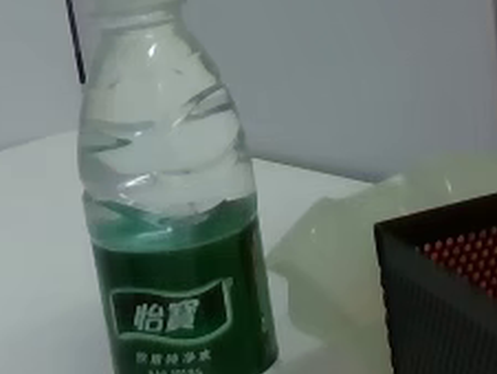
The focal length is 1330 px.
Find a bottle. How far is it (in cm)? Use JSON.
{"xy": [163, 159], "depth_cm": 44.0}
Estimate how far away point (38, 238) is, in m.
0.76
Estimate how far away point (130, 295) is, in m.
0.46
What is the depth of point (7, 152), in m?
0.97
